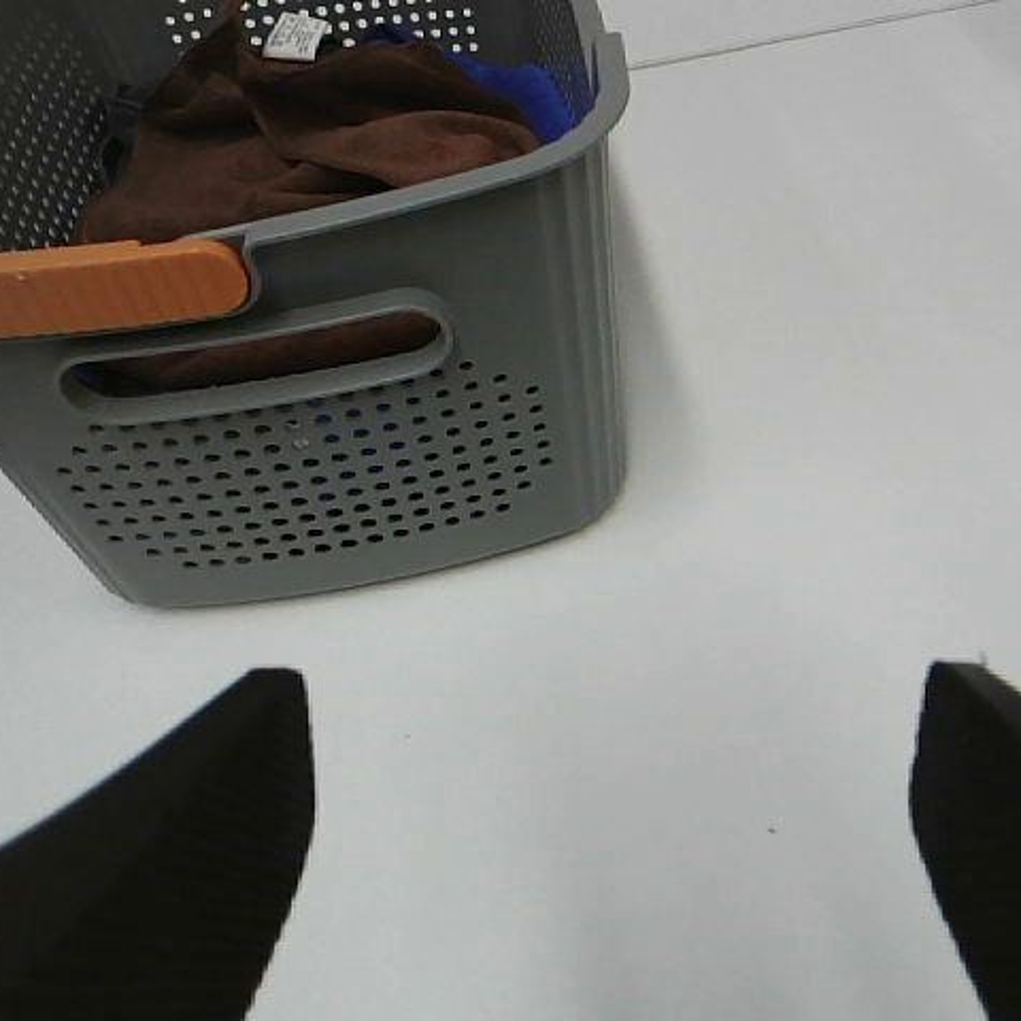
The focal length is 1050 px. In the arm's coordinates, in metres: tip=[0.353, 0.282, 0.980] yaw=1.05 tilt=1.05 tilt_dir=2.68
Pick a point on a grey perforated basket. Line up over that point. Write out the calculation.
Grey perforated basket: pixel (362, 469)
Going straight down, the gripper lands: below the image
Gap right in the image: about -0.102 m
Gap up in the image: about 0.186 m
Image right, in the arm's axes = (cos(yaw), sin(yaw)) = (cos(1.05), sin(1.05)) = (0.498, 0.867)
Image up, in the arm's axes = (-sin(yaw), cos(yaw)) = (-0.867, 0.498)
Move = gap right * image right + gap up * image up = -0.102 * (0.498, 0.867) + 0.186 * (-0.867, 0.498) = (-0.212, 0.004) m
Goal = tip + move = (0.353, 0.282) + (-0.212, 0.004) = (0.141, 0.286) m
Distance to move = sqrt((-0.212)^2 + 0.004^2) = 0.212 m
Lined up already (within 0.02 m)? 0.212 >= 0.02, so no
